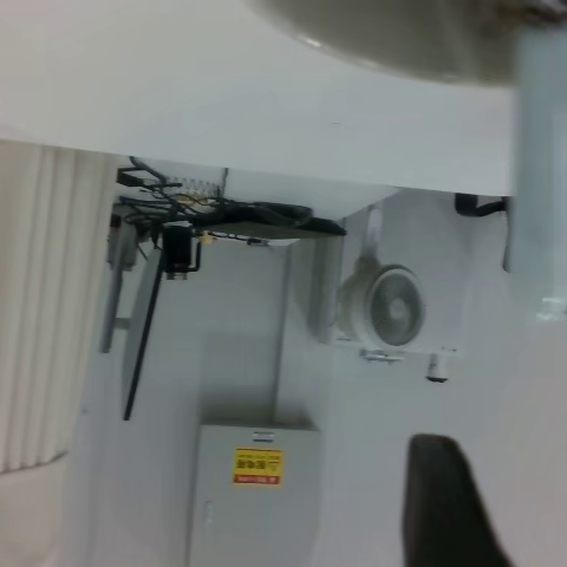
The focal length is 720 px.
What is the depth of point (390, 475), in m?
2.480
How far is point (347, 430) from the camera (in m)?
2.445
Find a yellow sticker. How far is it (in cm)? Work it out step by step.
Pixel: (256, 464)
Endpoints: (233, 466), (281, 466)
Span in pixels = 281 − 233 = 48 px
Real span ≈ 16.1 cm
Depth = focal length × real span ÷ span in pixels = 720 × 16.1 ÷ 48 = 241.5 cm
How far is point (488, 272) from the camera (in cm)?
256.4
